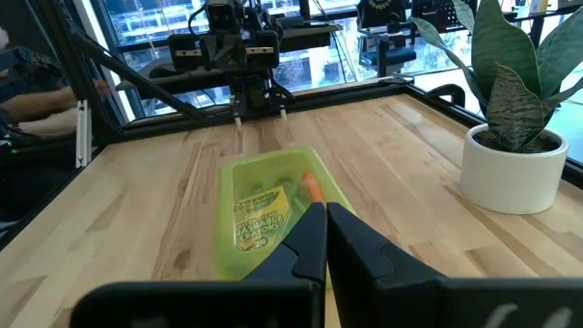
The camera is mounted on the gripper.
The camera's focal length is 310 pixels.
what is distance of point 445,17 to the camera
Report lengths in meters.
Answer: ~2.581 meters.
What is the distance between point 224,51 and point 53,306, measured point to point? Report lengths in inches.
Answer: ~16.0 inches.
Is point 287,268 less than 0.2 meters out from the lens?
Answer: Yes.
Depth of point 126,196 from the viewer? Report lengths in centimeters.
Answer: ~49.7 centimeters.
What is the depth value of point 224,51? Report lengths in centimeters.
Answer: ~52.2 centimeters.
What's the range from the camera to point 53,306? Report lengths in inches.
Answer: ~12.4 inches.
